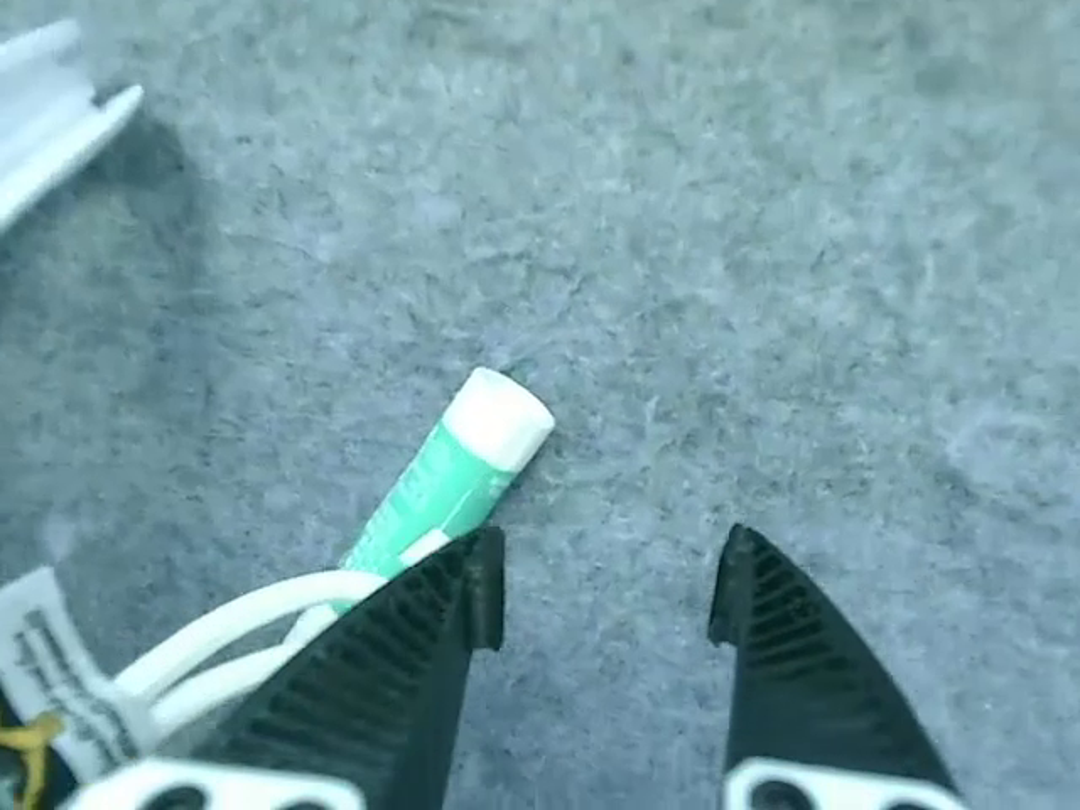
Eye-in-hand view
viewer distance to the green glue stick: 6 in
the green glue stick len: 2 in
